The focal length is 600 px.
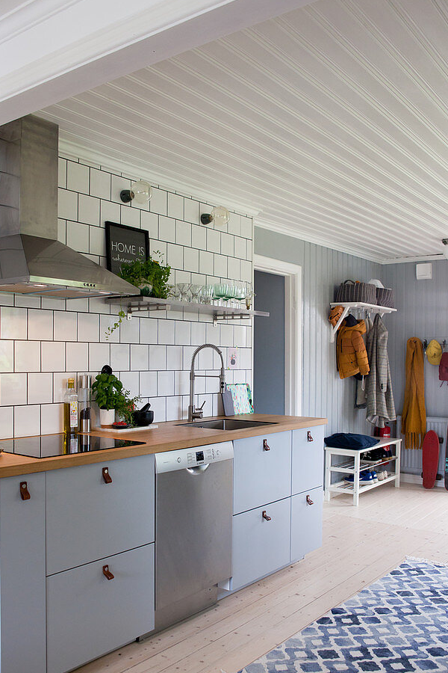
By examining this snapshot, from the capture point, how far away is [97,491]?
2.43 m

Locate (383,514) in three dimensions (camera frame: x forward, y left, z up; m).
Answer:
(5.22, -1.39, -1.56)

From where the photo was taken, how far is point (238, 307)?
3945mm

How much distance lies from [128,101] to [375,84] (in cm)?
109

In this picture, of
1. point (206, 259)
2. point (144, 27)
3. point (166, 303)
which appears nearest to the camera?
point (144, 27)

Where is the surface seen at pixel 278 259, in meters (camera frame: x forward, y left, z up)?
(5.25, -0.47, 0.66)

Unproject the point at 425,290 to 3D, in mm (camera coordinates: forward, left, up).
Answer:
(6752, -2234, 504)

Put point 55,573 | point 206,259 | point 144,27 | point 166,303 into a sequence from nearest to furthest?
point 144,27
point 55,573
point 166,303
point 206,259

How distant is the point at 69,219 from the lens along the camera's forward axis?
3.15 meters

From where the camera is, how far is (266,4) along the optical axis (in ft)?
5.04

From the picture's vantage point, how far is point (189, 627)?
289 cm

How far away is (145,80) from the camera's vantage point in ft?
8.36

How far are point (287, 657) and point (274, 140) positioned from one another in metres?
2.54

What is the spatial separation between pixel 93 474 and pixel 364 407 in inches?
183

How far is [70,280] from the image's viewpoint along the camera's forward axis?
261 centimetres

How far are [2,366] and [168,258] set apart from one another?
1365mm

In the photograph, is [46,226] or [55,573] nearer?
[55,573]

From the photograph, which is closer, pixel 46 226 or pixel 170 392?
pixel 46 226

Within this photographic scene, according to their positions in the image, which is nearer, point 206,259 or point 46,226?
point 46,226

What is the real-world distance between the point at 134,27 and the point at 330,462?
15.8 feet

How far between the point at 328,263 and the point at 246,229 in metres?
1.75

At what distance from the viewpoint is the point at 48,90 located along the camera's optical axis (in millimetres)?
2023

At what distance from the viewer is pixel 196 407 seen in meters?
3.96
